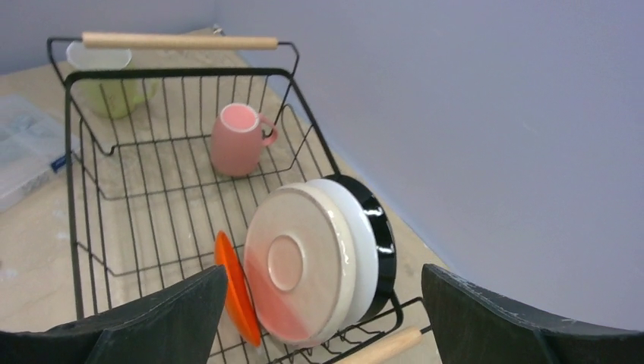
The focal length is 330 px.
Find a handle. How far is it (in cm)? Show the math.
Position in the image: (95, 39)
Opposite edges: (82, 39), (277, 44)
Apparent size = √((277 - 82)² + (44 - 39)²) = 195 px
Real size ≈ 24.8 cm
Depth = focal length · real size / apparent size = 330 · 24.8 / 195 = 42.0 cm
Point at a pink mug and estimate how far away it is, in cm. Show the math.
Position in the image: (238, 140)
Opposite edges: (214, 125), (259, 156)
Apparent size = √((259 - 214)² + (156 - 125)²) = 55 px
Real size ≈ 8.5 cm
Depth = focal length · real size / apparent size = 330 · 8.5 / 55 = 51.0 cm
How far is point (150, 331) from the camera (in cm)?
8.0
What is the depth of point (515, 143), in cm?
45.3
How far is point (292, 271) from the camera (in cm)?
41.4
